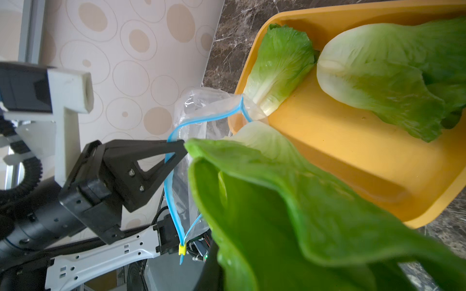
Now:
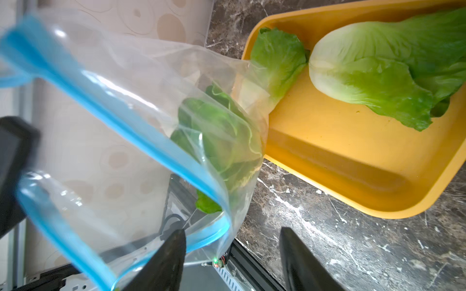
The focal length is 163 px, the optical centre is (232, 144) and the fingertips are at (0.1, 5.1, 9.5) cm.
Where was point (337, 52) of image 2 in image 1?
[348, 54]
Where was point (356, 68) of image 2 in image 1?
[366, 71]
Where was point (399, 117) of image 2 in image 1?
[406, 126]
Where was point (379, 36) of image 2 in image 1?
[394, 39]
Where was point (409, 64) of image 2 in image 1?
[422, 70]
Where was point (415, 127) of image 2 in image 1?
[422, 138]
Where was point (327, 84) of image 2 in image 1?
[334, 86]
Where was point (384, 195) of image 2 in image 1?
[383, 205]
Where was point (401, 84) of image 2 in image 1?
[412, 91]
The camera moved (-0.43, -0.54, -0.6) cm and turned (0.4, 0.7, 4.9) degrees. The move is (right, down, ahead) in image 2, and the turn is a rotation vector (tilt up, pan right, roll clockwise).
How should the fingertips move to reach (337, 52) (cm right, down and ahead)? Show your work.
Same point in image 1: (348, 54)
Lens distortion: small
With the camera's turn undone = (348, 54) rotated by (-0.4, -0.7, -4.9) degrees = (337, 47)
Shift in y = 47 - 52 = -5 px, too small to triangulate
Estimated depth ≈ 23.1 cm
Right of the camera ≈ 15.0 cm
Down from the camera ≈ -12.1 cm
Offset = (right, down, depth) - fingertips = (15.0, -12.1, 23.1) - (0.1, 5.1, 9.5) = (14.9, -17.2, 13.6) cm
Would closing now pinch that exact spot? no
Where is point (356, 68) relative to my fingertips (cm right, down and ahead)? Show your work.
Same point in image 1: (366, 71)
Lens distortion: small
With the camera's turn undone = (366, 71) rotated by (-0.4, -0.7, -4.9) degrees = (356, 62)
Shift in y = 62 - 68 = -6 px, too small to triangulate
Estimated depth ≈ 20.9 cm
Right of the camera ≈ 15.9 cm
Down from the camera ≈ -9.0 cm
Offset = (right, down, depth) - fingertips = (15.9, -9.0, 20.9) - (0.1, 5.1, 9.5) = (15.8, -14.1, 11.4) cm
Would closing now pinch that exact spot? no
